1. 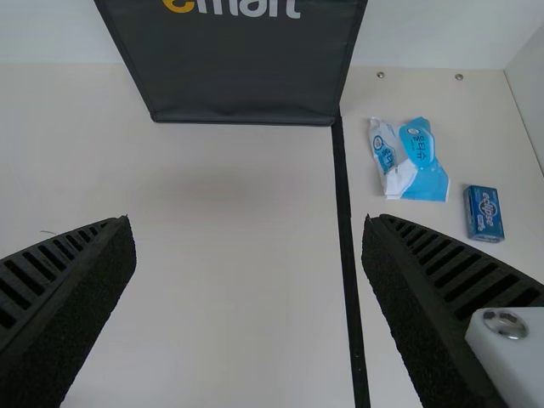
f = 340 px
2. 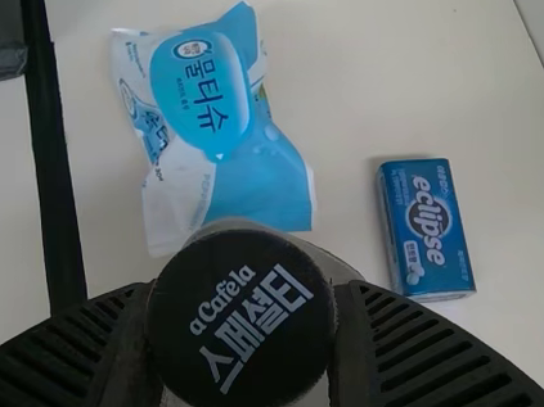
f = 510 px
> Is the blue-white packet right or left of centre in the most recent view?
Left
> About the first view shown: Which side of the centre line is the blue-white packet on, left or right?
Right
